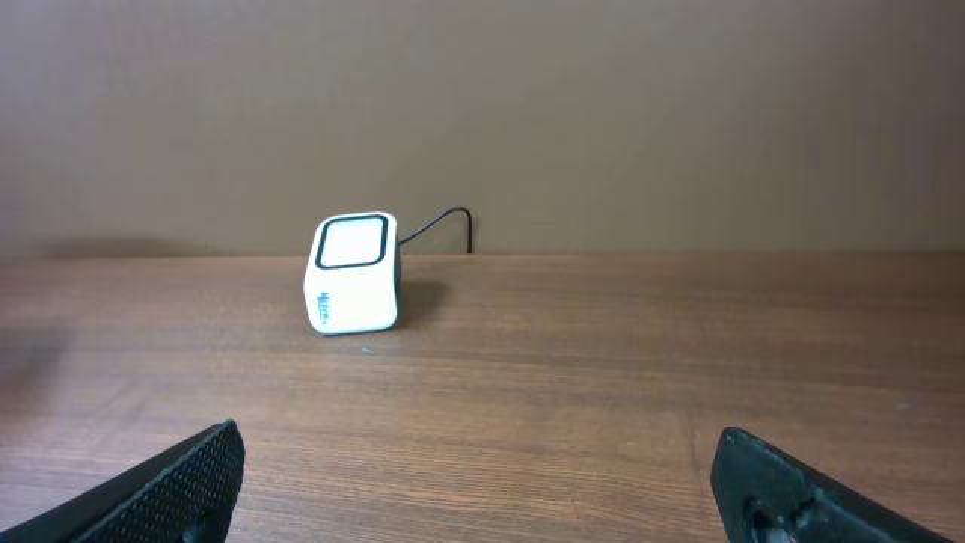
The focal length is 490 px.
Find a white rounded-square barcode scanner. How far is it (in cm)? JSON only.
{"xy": [353, 272], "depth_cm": 48.2}
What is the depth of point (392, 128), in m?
0.595
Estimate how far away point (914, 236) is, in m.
0.548
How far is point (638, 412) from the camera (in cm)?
36.2
